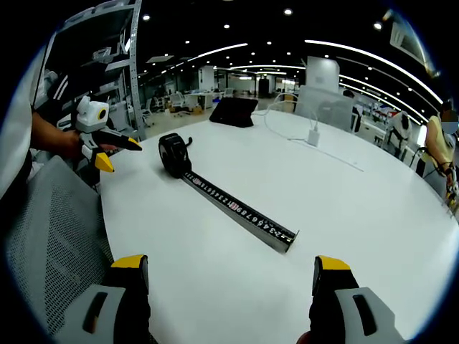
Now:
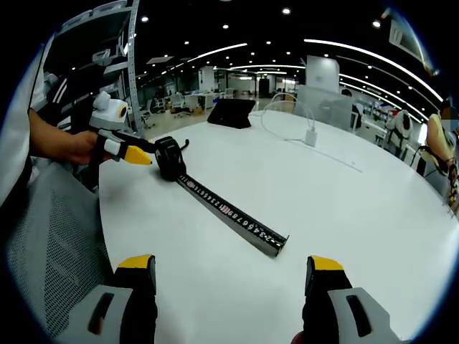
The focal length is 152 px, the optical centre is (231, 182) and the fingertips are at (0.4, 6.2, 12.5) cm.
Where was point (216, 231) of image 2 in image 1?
[223, 228]
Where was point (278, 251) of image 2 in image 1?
[288, 247]
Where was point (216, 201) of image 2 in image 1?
[224, 198]
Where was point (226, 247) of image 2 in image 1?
[236, 243]
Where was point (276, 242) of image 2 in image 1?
[286, 238]
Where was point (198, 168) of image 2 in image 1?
[203, 165]
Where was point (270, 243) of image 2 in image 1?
[280, 238]
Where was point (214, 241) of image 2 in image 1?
[222, 237]
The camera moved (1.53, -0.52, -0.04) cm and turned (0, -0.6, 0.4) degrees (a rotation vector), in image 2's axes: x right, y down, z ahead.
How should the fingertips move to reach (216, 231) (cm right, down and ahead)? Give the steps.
In image 1: (223, 228)
Lens distortion: small
With the camera's turn undone = (223, 228) rotated by (0, 0.6, -0.4) degrees = (225, 228)
Shift in x = 225 − 216 = 9 px, too small to triangulate
Estimated depth ≈ 20.5 cm
Right of the camera ≈ -2.1 cm
Down from the camera ≈ 7.0 cm
Offset = (right, down, depth) − fingertips = (-2.1, 7.0, 20.5) − (0.4, 6.2, 12.5) = (-2.5, 0.8, 8.0) cm
Is that point where the fingertips would close? no
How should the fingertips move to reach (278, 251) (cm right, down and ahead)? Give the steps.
In image 1: (288, 247)
Lens distortion: too large to triangulate
Estimated depth ≈ 16.5 cm
Right of the camera ≈ 5.7 cm
Down from the camera ≈ 8.5 cm
Offset = (right, down, depth) − fingertips = (5.7, 8.5, 16.5) − (0.4, 6.2, 12.5) = (5.3, 2.3, 4.0) cm
Is that point where the fingertips would close? no
